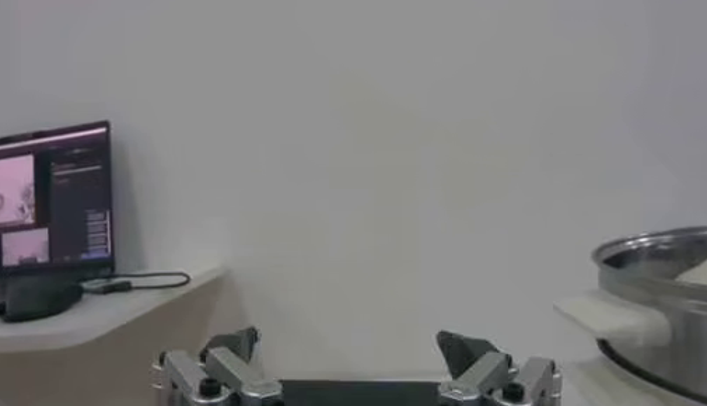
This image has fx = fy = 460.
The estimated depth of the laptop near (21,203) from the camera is 77.9 centimetres.
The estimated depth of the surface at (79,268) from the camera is 73.9 centimetres.
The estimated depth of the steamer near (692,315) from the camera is 28.0 centimetres.
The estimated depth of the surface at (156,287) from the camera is 56.9 centimetres.
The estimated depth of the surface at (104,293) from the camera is 57.4 centimetres.
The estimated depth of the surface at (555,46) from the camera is 70.7 centimetres.
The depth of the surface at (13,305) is 47.0 centimetres.
